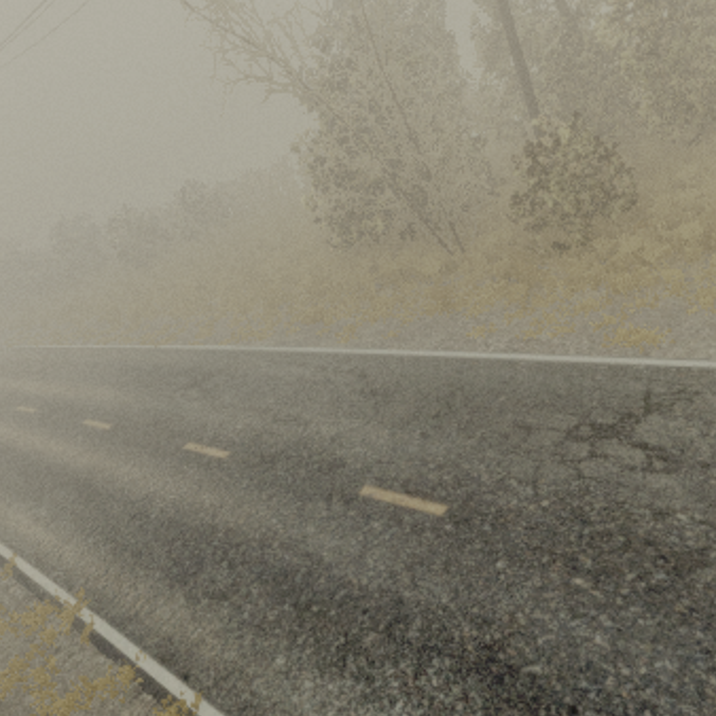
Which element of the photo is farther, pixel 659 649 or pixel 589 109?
pixel 589 109

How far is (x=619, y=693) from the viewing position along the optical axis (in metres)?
5.88

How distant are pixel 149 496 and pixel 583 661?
9761 millimetres

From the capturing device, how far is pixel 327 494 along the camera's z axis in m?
10.8

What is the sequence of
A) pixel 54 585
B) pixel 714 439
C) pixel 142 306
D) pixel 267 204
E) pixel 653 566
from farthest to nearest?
1. pixel 267 204
2. pixel 142 306
3. pixel 54 585
4. pixel 714 439
5. pixel 653 566

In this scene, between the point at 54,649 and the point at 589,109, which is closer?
the point at 54,649

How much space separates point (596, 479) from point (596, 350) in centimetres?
338

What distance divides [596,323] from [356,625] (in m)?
6.69

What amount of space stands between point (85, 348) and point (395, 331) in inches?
629

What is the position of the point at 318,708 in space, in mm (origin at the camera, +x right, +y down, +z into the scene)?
(-407, 3947, 7531)

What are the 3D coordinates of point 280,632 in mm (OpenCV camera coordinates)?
(-963, 3583, 8823)

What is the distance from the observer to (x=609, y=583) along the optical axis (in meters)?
6.88

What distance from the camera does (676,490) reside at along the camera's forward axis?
7.46m

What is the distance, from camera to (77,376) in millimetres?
23928

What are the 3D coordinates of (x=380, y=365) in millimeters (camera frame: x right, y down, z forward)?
(529, 174, 14000)

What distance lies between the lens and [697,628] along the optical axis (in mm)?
5989

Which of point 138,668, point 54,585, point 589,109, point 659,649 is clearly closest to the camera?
point 659,649

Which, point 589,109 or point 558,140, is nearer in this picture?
point 558,140

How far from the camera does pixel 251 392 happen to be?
15792 millimetres

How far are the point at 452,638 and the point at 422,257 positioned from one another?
465 inches

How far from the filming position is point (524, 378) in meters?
11.1

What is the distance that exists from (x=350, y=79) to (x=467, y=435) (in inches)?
449
